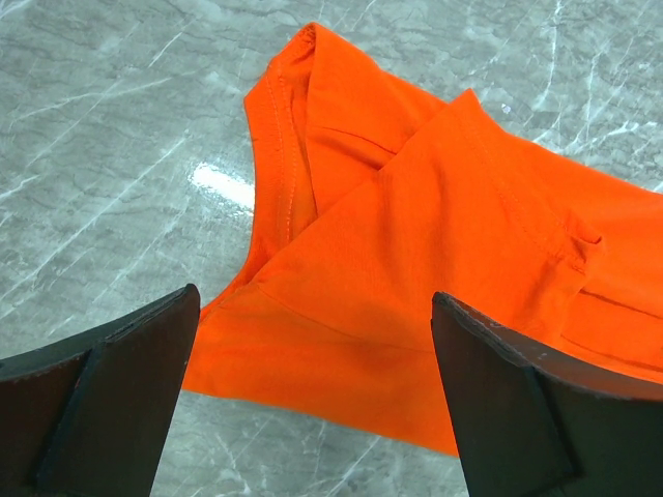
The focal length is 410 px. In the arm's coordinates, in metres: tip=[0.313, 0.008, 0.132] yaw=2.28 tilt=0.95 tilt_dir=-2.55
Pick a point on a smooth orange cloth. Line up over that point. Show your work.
Smooth orange cloth: at (397, 197)
Going straight down, the gripper lands at: (296, 289)
Gap right in the image ~ 0.065 m
Gap up in the image ~ 0.060 m
Image right, in the arm's axes = (cos(yaw), sin(yaw)) = (cos(2.28), sin(2.28)) = (-0.651, 0.759)
Image up, in the arm's axes = (-sin(yaw), cos(yaw)) = (-0.759, -0.651)
Move = gap right * image right + gap up * image up = 0.065 * (-0.651, 0.759) + 0.060 * (-0.759, -0.651) = (-0.088, 0.010) m
Goal = tip + move = (0.313, 0.008) + (-0.088, 0.010) = (0.225, 0.018) m
Length of the move = sqrt((-0.088)**2 + 0.010**2) = 0.089 m
Lined up before the move (within 0.02 m)? 0.089 >= 0.02, so no
